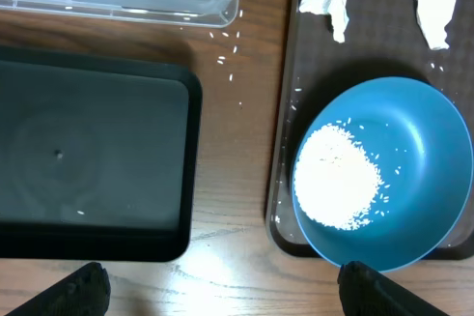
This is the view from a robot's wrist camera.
1. If the camera image were accidentally flipped horizontally once, which side of the gripper would the tissue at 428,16 be on, left or right?
(A) left
(B) right
A
2. Would at least one of these be false in the camera view: 'the tissue is left of the gripper', 'the gripper is right of the tissue'?
(A) yes
(B) no
A
3. Suppose the black tray at 55,155 gets flicked horizontally so it leaves the picture as soon as possible. Does it go left or right?
(A) left
(B) right
A
